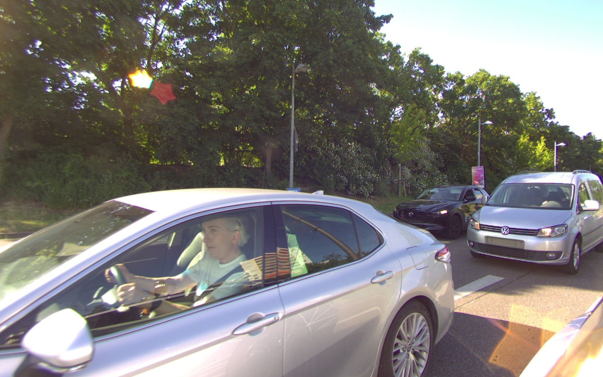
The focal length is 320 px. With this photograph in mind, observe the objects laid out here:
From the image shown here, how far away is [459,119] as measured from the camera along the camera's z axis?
3415cm

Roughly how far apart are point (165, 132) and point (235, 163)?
596cm

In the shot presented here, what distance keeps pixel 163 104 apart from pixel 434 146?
2512 centimetres

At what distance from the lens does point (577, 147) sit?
1850 inches

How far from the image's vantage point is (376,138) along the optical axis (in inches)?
942

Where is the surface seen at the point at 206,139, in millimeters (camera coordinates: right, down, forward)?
(-4020, -1993, 13605)

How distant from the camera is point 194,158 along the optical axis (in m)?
13.1

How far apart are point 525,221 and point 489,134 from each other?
3223cm

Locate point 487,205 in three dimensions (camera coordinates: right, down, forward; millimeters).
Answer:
(3890, 347, 6813)

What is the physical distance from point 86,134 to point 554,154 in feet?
170

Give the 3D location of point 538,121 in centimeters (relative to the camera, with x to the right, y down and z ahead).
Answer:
(3654, -986, 5000)

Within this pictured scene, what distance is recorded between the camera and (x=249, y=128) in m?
14.0

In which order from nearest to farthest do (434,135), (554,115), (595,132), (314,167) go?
(314,167) < (434,135) < (554,115) < (595,132)

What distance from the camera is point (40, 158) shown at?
514 inches

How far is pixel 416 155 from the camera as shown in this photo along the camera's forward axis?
22.4 metres

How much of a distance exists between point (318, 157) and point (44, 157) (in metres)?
13.6

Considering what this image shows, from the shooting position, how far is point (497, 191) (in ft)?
23.9

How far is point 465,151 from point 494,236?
2768cm

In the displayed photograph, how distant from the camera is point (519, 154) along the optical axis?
118 feet

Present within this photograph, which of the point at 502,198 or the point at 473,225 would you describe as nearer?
the point at 473,225

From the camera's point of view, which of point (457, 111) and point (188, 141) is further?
point (457, 111)

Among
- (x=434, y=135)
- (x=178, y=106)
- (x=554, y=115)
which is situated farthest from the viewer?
(x=554, y=115)

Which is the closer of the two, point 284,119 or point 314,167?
point 284,119
